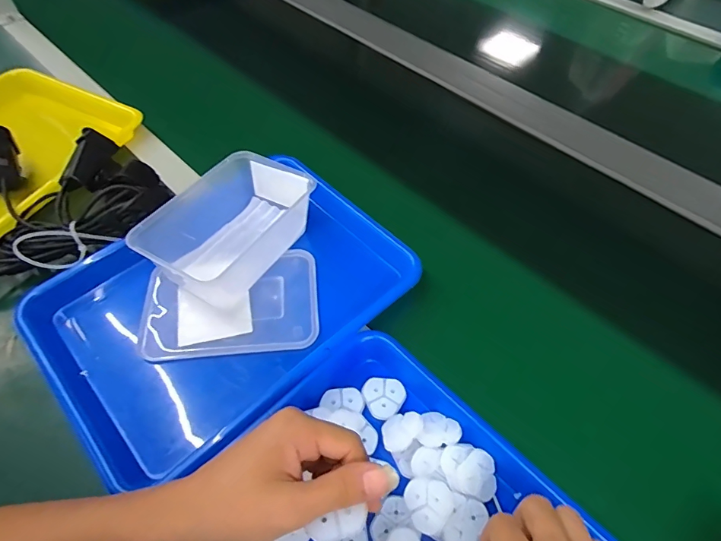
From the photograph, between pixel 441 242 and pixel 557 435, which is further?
pixel 441 242

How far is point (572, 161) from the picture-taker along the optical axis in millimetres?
667

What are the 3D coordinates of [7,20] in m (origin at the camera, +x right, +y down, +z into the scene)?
(-0.625, -0.444, 0.759)

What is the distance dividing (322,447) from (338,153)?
146.4cm

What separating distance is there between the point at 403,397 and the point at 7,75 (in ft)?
2.29

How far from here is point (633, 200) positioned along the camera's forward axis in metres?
0.63

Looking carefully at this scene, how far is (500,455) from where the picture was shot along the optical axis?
344 mm

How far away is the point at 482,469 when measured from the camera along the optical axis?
338mm

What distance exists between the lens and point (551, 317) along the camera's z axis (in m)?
0.69

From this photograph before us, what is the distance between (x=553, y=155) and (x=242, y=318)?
54.7 centimetres

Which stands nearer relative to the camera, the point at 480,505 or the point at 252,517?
the point at 252,517

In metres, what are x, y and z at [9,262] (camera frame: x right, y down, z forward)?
(-0.352, -0.008, 0.431)

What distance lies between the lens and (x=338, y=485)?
249 millimetres

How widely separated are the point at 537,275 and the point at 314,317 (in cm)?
43.5

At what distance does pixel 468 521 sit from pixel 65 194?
0.51 meters

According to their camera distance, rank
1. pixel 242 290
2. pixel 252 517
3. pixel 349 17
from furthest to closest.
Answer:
1. pixel 349 17
2. pixel 242 290
3. pixel 252 517

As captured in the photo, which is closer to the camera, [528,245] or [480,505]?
[480,505]

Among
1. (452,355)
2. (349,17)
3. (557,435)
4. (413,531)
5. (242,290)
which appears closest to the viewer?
(413,531)

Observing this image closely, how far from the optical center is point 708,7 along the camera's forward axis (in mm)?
978

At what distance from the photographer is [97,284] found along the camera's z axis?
44.2 centimetres

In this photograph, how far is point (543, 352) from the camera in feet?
2.26

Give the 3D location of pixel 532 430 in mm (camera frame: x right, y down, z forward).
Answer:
(267, 249, 666)

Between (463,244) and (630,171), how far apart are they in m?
0.34
